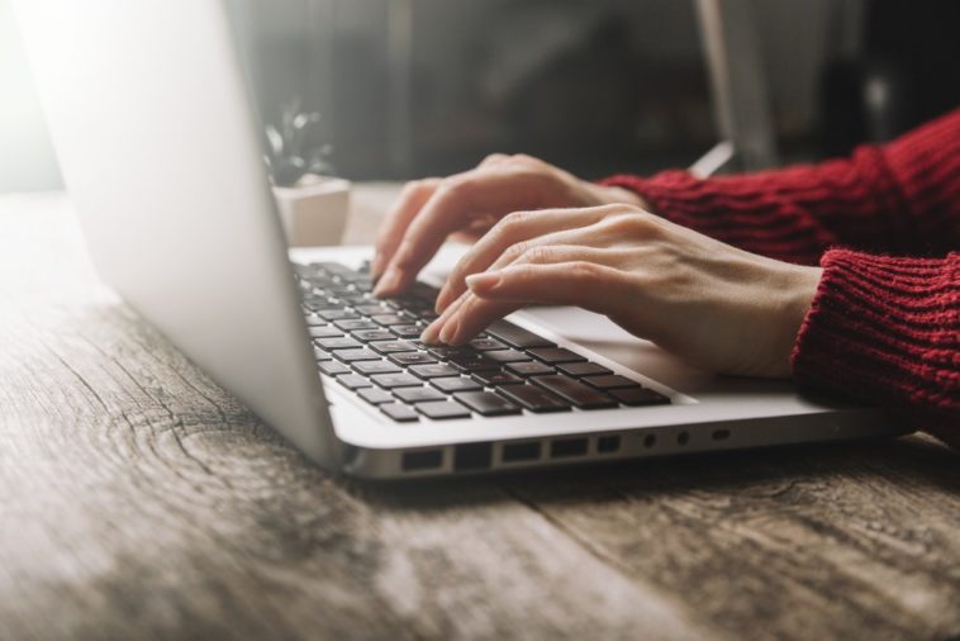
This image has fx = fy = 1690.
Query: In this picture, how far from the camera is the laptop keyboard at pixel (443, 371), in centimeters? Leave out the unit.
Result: 67.4
